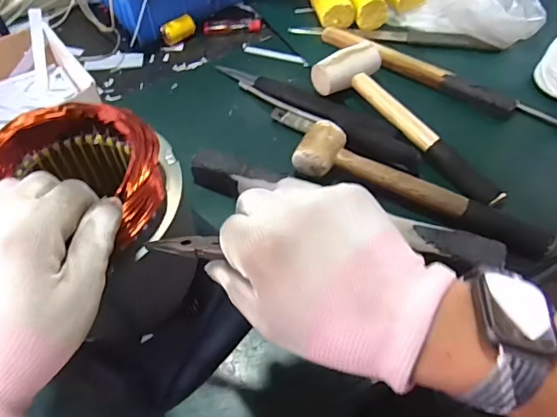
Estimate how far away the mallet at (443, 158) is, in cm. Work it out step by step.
Opposite edges: (317, 63), (505, 195)
Actual span ≈ 26.5 cm
Span in the image = √((505 - 317)² + (195 - 63)²) = 230 px
Focal length ≈ 450 px
Depth = focal length · actual span / span in the image = 450 · 26.5 / 230 = 51.8 cm
